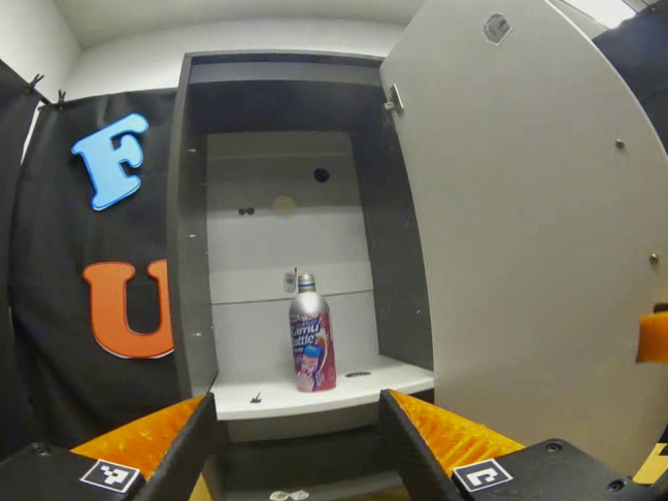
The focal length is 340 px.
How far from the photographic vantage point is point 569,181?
21.0cm

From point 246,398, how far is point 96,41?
6.957ft

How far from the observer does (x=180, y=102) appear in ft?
1.326

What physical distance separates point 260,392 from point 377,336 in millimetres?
316

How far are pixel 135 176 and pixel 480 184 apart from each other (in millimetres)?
880

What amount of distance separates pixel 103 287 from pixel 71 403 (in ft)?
1.252

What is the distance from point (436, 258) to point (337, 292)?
0.973 feet

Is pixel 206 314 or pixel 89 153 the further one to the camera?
pixel 89 153

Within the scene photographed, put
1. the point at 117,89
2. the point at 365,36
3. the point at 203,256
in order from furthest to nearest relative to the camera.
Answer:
the point at 365,36, the point at 117,89, the point at 203,256

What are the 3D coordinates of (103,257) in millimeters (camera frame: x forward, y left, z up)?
(701, 591, -20)

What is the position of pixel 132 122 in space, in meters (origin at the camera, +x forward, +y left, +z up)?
(0.836, 0.633, 0.471)

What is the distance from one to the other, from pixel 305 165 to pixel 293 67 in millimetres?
272

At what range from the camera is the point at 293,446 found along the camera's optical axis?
53.6 centimetres

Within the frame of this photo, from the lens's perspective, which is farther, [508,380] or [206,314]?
[206,314]

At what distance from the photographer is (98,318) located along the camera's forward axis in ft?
2.134

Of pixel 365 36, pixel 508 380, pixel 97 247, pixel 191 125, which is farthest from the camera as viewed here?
pixel 365 36

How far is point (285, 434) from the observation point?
55.9 cm

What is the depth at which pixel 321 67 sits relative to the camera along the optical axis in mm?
487

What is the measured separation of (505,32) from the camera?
0.223m

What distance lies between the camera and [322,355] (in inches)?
17.08

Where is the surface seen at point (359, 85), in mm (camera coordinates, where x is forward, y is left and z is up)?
(501, -49, 322)

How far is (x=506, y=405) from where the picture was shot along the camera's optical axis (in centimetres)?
28.1

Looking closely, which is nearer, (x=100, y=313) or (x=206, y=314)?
(x=206, y=314)
